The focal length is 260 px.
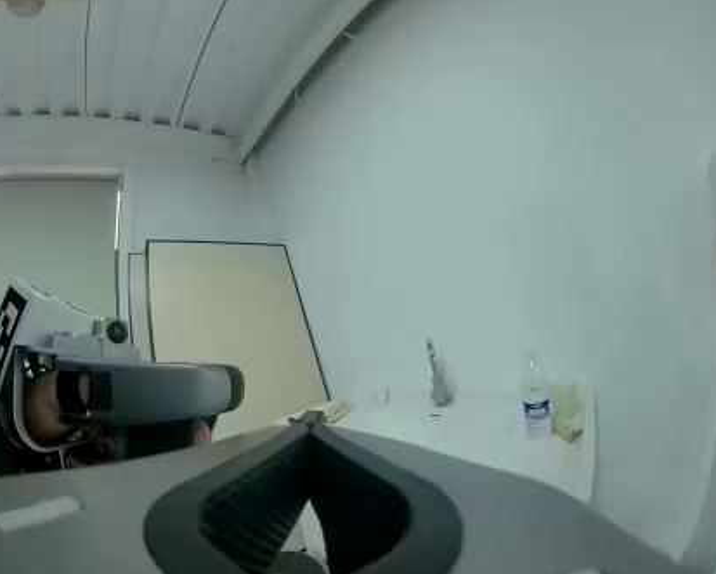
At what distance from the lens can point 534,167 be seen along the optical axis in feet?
2.48

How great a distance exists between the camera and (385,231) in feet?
3.88

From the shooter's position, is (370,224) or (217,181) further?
(217,181)

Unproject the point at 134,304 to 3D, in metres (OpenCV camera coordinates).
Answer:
(-1.299, 0.094, 1.200)

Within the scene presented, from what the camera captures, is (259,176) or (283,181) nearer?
(283,181)

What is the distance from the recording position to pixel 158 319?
1050mm

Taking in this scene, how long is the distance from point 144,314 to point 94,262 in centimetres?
64.0

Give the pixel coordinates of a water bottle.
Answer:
(534,396)

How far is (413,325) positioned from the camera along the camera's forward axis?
110.1 cm

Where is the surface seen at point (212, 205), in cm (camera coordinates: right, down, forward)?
(-109.8, -63.9, 176.9)

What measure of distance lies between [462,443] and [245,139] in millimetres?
2408

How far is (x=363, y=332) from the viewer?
1.30 meters

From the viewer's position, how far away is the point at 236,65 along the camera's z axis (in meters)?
1.34

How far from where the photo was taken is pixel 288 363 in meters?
1.43

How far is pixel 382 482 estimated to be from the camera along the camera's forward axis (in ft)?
0.21

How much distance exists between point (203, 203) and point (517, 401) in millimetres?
2194

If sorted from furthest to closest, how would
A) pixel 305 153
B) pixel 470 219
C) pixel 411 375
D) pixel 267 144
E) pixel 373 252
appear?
1. pixel 267 144
2. pixel 305 153
3. pixel 373 252
4. pixel 411 375
5. pixel 470 219

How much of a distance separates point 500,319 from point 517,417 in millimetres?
320
